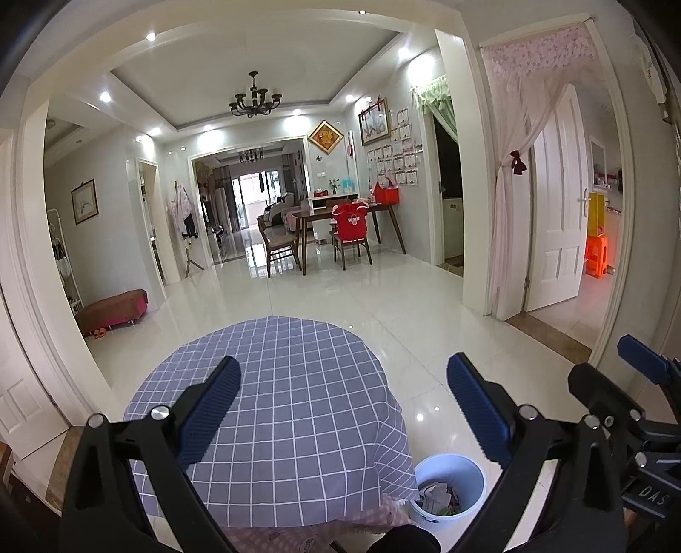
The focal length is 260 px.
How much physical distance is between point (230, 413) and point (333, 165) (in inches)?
190.06

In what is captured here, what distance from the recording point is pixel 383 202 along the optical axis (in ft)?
11.10

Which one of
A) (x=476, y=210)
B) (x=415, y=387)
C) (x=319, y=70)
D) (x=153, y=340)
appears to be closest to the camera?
(x=415, y=387)

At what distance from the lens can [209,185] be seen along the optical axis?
15.452ft

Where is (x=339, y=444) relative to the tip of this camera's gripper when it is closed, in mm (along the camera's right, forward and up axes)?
(-5, 199, -198)

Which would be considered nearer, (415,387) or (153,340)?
(415,387)

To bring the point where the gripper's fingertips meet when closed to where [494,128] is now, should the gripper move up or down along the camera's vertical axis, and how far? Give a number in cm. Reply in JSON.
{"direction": "up", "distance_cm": 106.6}

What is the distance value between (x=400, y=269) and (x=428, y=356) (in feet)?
5.29

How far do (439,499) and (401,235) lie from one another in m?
3.29

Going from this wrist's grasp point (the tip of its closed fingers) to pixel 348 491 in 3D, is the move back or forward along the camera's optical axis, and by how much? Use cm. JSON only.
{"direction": "forward", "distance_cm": 13.4}

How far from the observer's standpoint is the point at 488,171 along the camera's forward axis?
56.11 inches

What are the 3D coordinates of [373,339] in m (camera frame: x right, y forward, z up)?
(0.216, 1.789, -0.379)

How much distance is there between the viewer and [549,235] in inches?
59.86

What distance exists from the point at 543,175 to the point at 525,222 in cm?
40.9

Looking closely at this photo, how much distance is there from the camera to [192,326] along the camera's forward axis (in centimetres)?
226.2

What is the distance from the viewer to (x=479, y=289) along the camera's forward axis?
1.81m

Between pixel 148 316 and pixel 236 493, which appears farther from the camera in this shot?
pixel 148 316

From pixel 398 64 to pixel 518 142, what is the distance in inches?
82.63

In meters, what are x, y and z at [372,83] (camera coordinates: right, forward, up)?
(0.417, 2.852, 2.824)

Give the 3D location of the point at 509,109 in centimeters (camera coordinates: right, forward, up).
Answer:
(103.3, 109.4, 108.3)

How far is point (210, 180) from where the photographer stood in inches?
184.81

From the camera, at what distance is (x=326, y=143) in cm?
439.0

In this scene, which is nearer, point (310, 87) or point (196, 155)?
point (310, 87)

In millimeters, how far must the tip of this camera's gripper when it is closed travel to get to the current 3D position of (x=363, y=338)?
1714

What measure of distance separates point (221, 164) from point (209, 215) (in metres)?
1.12

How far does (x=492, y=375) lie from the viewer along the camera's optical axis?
124.8 cm

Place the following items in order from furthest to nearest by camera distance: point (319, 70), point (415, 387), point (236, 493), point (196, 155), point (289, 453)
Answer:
point (196, 155)
point (319, 70)
point (415, 387)
point (289, 453)
point (236, 493)
